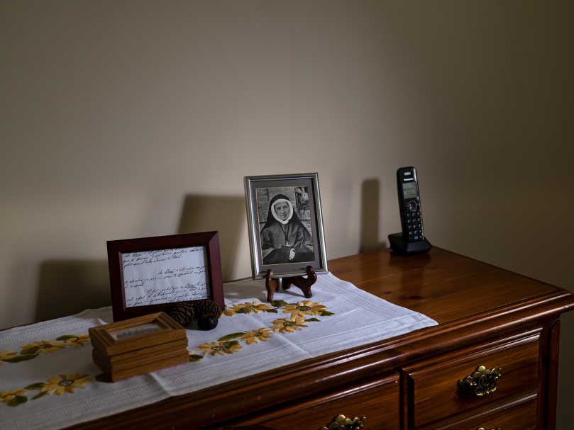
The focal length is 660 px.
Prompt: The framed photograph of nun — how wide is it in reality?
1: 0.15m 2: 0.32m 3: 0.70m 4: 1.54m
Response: 1

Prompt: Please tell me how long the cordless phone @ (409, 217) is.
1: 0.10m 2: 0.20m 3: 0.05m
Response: 2

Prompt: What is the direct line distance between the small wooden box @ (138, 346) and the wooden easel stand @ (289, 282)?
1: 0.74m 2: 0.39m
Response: 2

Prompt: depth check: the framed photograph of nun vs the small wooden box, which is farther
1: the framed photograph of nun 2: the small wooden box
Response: 1

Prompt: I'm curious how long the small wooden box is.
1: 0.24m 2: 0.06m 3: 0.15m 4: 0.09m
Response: 3

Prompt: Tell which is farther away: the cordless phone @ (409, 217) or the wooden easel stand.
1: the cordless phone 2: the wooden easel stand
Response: 1

